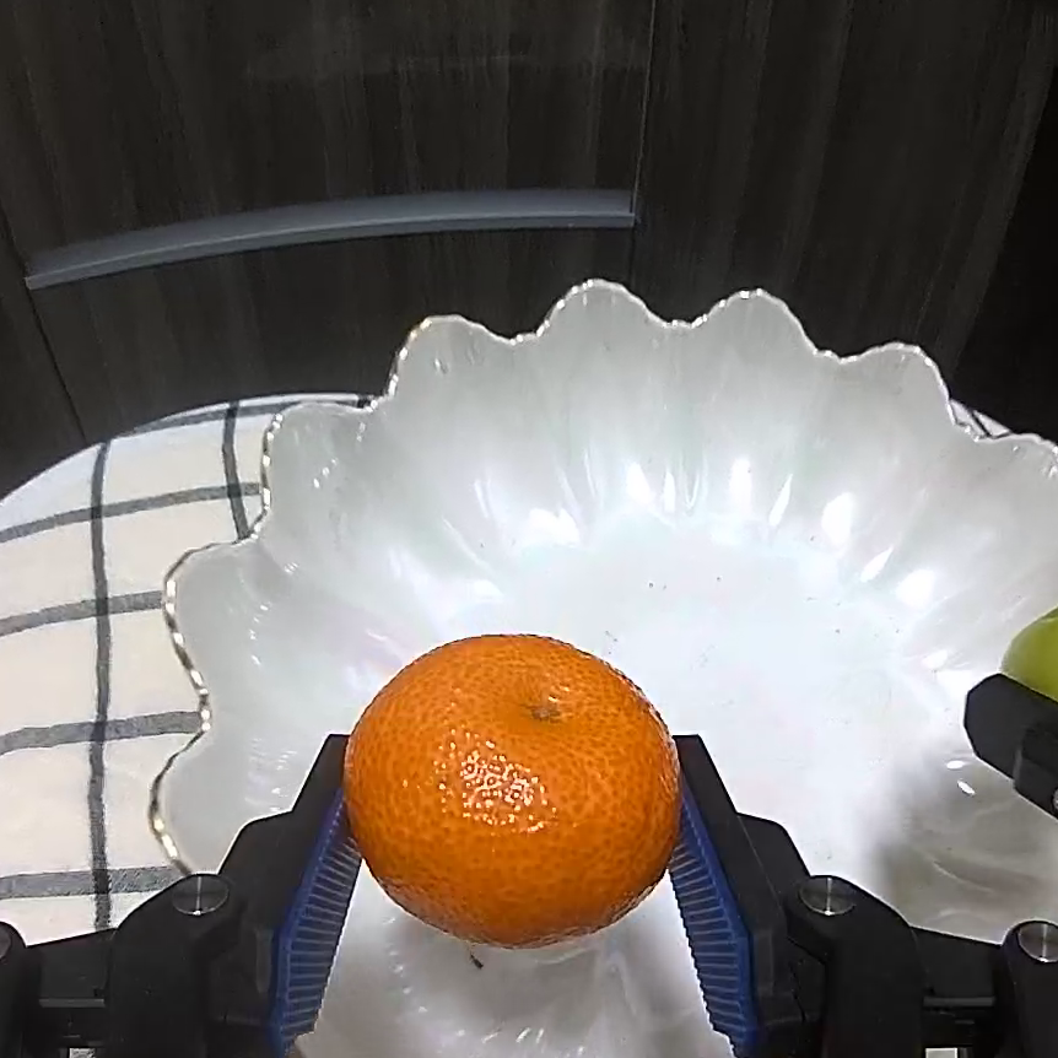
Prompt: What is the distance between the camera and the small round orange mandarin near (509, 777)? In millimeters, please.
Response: 87 mm, roughly.

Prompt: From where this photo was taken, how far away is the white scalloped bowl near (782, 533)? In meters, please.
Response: 0.267 m from the camera.

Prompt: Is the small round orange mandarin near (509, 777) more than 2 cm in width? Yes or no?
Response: Yes.

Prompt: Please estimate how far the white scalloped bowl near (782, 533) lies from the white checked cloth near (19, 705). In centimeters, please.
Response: Looks like 28.6 cm.

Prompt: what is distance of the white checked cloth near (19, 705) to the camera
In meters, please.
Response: It's 0.225 m away.

